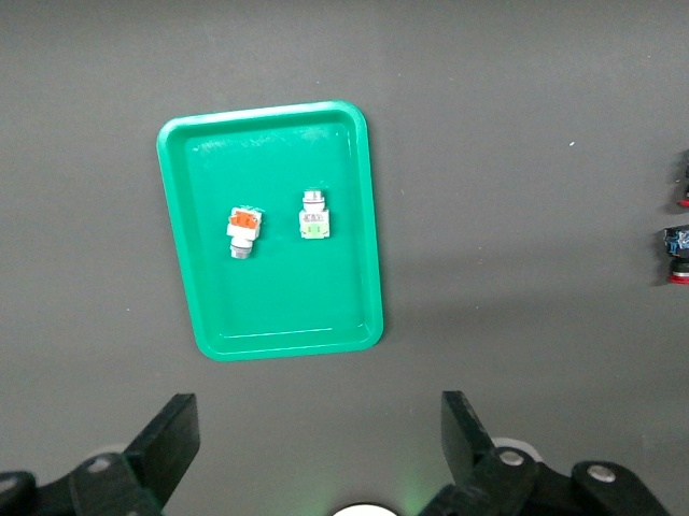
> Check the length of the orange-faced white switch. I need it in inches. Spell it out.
three inches
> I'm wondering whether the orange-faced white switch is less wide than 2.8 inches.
yep
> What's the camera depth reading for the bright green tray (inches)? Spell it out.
twenty-three inches
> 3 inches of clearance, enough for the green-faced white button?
yep
